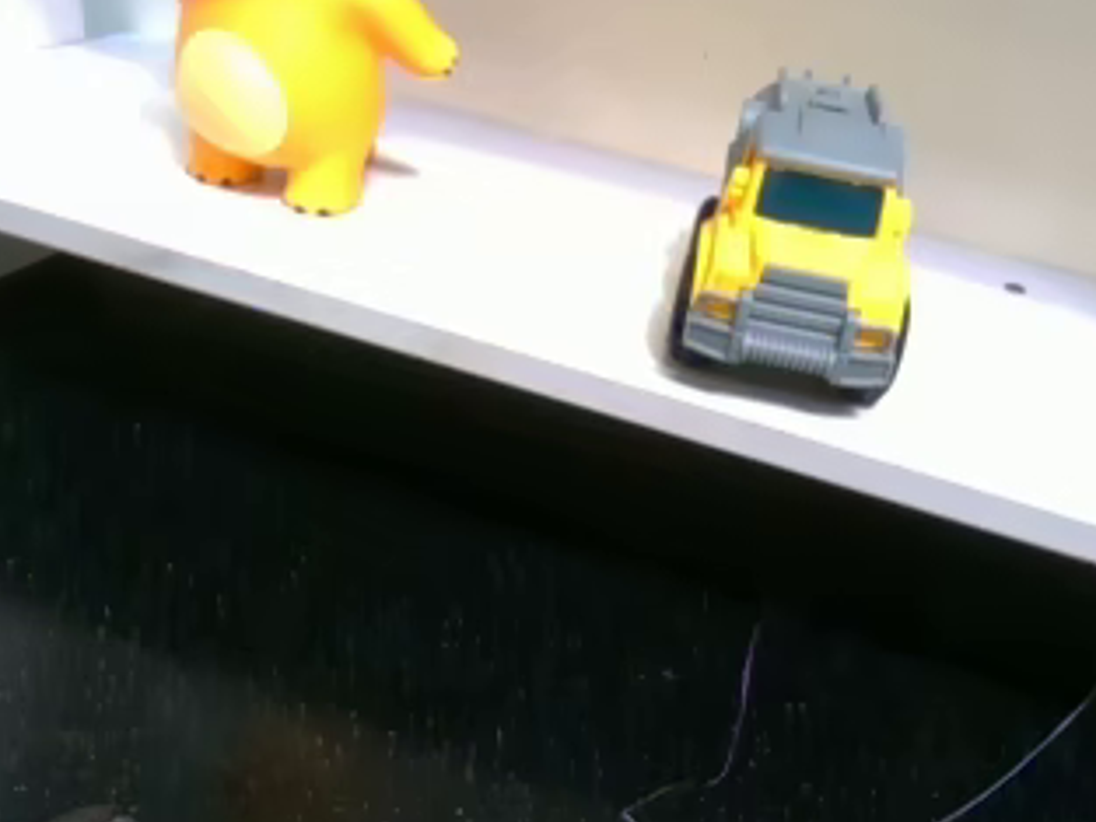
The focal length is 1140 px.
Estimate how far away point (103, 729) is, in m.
0.301
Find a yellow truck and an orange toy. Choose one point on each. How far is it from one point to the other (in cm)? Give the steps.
Yellow truck: pixel (796, 271), depth ≈ 28.7 cm
Orange toy: pixel (299, 8), depth ≈ 34.0 cm
Difference in the image plane ≈ 16.9 cm
Depth difference = 34.0 - 28.7 = 5.3 cm
Distance = sqrt(difference in the image plane^2 + depth difference^2) = sqrt(16.9^2 + 5.3^2) = 17.7 cm
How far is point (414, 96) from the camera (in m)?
0.493
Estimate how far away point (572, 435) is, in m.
0.463
